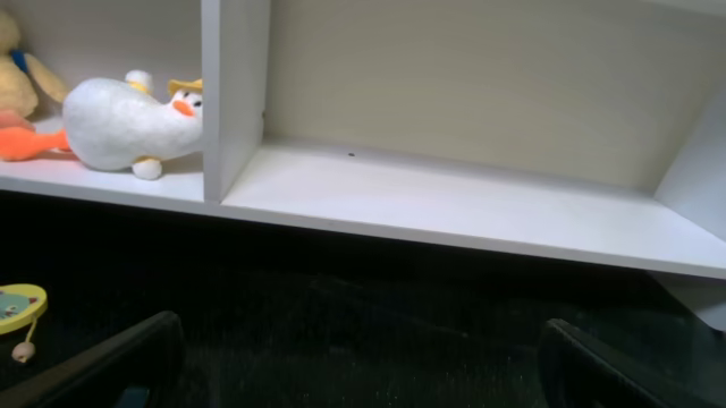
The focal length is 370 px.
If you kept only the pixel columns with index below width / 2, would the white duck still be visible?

Yes.

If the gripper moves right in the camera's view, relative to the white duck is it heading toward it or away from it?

Away from it.

